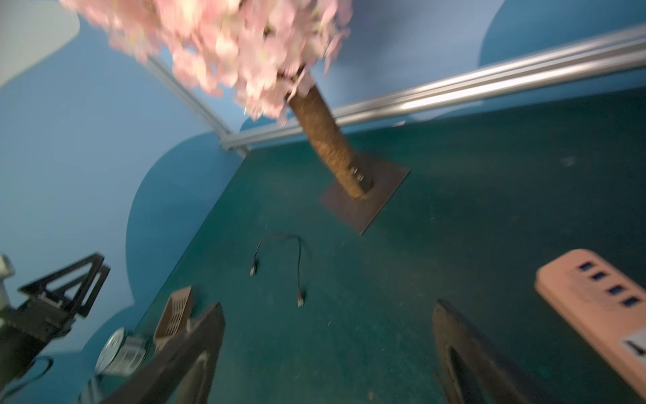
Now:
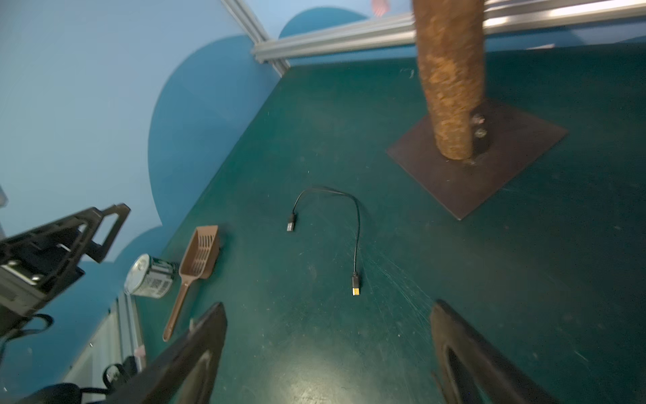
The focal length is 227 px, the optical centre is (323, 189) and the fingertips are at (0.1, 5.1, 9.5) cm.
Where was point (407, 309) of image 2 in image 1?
[333, 303]
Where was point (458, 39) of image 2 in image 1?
[321, 133]
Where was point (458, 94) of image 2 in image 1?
[335, 158]
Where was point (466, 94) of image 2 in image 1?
[340, 157]
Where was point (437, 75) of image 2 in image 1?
[320, 150]
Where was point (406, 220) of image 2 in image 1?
[331, 243]
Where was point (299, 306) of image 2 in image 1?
[260, 331]
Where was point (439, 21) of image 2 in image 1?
[309, 126]
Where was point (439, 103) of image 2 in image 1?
[329, 164]
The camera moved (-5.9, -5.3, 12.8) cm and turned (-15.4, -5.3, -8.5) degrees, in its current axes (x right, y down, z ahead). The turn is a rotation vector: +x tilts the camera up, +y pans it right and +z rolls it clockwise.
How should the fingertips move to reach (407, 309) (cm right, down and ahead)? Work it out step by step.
Match in image 1: (333, 303)
Lens distortion: small
With the camera's turn undone = (333, 303) rotated by (15.4, 5.3, 8.5) degrees = (341, 236)
Disparity in y = 236 − 309 = -73 px
Pixels from centre = 236 − 189 = 47 px
Depth = (focal length × move down − pixels from centre × move ahead) / disparity = (227 × (-5.3) − 47 × 12.8) / (-73) = (-1203.1 − 601.6) / (-73) = -1804.7 / (-73) = 24.7 cm
Right of the camera ≈ 9.3 cm
Down from the camera ≈ 12.3 cm
From the fingertips = (right, down, depth) − fingertips = (9.3, 12.3, 24.7) − (0.1, 5.1, 9.5) = (9.2, 7.2, 15.2) cm
Is that point where the fingertips would close? no
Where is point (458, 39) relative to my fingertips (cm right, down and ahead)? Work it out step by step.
Match in image 1: (321, 133)
Lens distortion: small
With the camera's turn undone = (321, 133) rotated by (15.4, 5.3, 8.5) degrees = (357, 64)
Disparity in x = 357 − 458 = -101 px
Pixels from centre = 357 − 323 = 34 px
Depth = (focal length × move right − pixels from centre × move ahead) / disparity = (227 × (-5.9) − 34 × 12.8) / (-101) = (-1339.3 − 435.2) / (-101) = -1774.5 / (-101) = 17.6 cm
Right of the camera ≈ 10.5 cm
Down from the camera ≈ -10.8 cm
From the fingertips = (right, down, depth) − fingertips = (10.5, -10.8, 17.6) − (0.1, 5.1, 9.5) = (10.4, -15.9, 8.1) cm
Is that point where the fingertips would close? no
